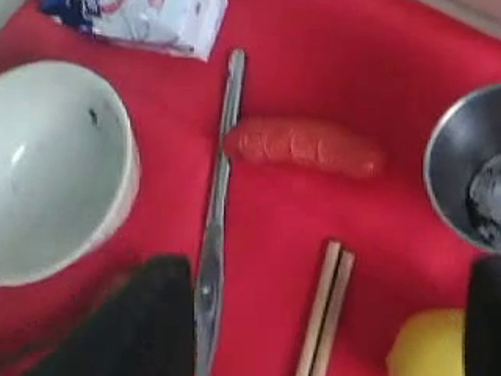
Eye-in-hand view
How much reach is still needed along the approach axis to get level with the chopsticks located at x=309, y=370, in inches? The chopsticks located at x=309, y=370 is 8.8 in ahead.
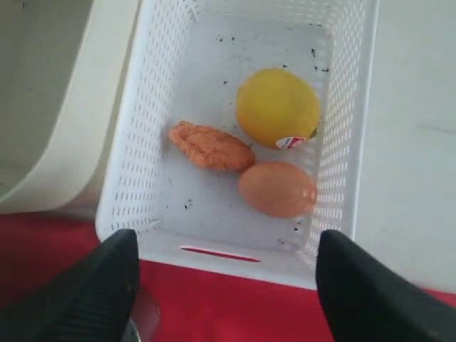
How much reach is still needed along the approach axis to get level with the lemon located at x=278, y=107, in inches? The lemon located at x=278, y=107 is 5.6 in ahead.
